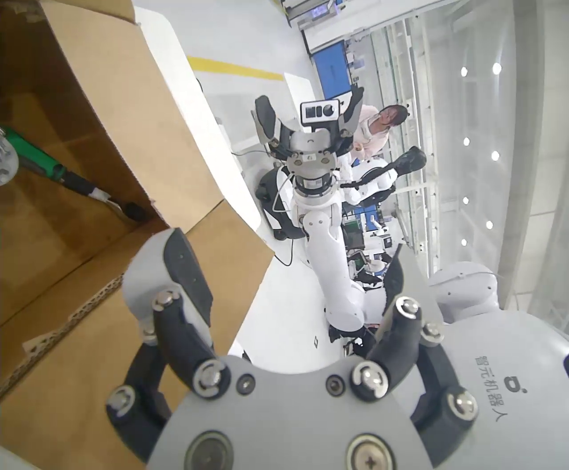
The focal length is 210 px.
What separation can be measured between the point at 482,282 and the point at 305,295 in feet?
8.103

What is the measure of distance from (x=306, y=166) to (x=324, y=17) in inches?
246.99

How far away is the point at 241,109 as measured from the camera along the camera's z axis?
6.645ft

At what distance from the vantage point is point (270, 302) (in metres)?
2.039

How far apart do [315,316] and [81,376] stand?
301.1 cm

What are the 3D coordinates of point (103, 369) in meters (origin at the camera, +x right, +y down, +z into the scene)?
(-0.130, 0.093, 0.137)

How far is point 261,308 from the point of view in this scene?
1.882 meters

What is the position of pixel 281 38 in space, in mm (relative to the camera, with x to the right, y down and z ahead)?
(-172, -3445, 3538)

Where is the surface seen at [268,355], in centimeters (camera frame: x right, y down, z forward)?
(-19.1, 105.8, 184.1)

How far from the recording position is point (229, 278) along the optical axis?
0.868ft

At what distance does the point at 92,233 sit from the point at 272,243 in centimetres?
191.5

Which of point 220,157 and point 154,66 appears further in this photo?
point 220,157

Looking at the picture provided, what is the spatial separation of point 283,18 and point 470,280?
5.591 metres

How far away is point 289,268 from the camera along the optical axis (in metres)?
2.505

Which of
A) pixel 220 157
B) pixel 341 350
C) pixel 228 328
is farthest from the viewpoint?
pixel 341 350

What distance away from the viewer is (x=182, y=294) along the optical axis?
0.266 feet

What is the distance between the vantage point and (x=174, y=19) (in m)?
1.357

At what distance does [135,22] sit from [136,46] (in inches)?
1.30

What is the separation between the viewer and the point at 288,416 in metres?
0.049

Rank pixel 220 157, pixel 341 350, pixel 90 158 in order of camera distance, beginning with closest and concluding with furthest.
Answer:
1. pixel 90 158
2. pixel 220 157
3. pixel 341 350

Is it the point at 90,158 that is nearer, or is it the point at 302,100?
the point at 90,158

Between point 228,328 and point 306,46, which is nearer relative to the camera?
point 228,328

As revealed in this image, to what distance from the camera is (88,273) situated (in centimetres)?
23.2
